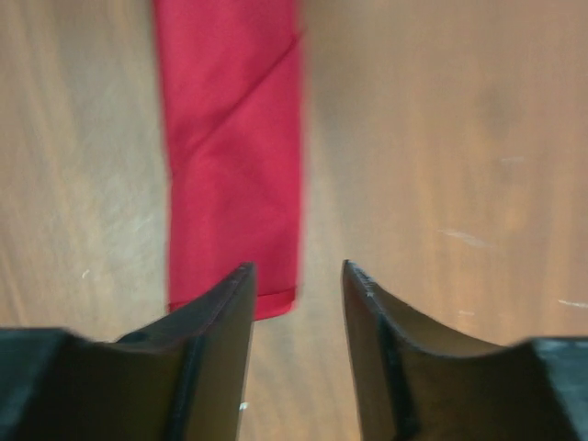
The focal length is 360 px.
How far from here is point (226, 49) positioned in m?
0.194

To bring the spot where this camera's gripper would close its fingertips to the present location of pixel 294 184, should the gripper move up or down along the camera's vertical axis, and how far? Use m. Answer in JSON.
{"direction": "up", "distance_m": 0.042}

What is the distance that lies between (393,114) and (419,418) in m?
0.207

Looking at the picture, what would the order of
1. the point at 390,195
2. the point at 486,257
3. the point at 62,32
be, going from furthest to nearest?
1. the point at 486,257
2. the point at 390,195
3. the point at 62,32

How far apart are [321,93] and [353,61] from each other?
2.9 centimetres

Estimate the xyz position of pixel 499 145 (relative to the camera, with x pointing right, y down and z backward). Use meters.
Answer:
(0.142, -0.058, -0.257)

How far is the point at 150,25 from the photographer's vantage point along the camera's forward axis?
0.194 metres

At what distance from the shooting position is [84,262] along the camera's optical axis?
20.5cm

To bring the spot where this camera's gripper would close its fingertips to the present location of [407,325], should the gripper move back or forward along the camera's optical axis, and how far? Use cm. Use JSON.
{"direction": "back", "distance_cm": 6.8}

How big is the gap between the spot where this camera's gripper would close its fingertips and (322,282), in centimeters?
9.5

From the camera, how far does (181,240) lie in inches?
7.97

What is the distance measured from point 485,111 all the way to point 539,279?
0.462ft

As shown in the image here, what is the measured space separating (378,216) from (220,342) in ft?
0.579

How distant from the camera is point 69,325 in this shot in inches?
8.21

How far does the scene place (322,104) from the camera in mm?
223

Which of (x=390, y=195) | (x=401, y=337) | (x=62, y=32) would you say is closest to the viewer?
(x=401, y=337)

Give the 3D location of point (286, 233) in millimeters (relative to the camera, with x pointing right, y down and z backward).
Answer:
(-9, 4, -207)

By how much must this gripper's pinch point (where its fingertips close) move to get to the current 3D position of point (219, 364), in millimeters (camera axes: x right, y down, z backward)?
(-18, 14, 65)

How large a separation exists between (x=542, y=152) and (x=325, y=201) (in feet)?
0.564

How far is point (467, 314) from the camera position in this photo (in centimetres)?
27.3

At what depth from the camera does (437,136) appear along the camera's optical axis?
0.244 metres

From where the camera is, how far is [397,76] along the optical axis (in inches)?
9.09

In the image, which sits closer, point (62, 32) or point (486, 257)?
point (62, 32)

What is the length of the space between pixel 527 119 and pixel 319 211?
169 mm

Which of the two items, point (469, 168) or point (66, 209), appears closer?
point (66, 209)

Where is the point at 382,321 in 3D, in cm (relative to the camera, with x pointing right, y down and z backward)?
(1.9, 2.2, -8.5)

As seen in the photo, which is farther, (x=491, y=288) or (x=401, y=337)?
(x=491, y=288)
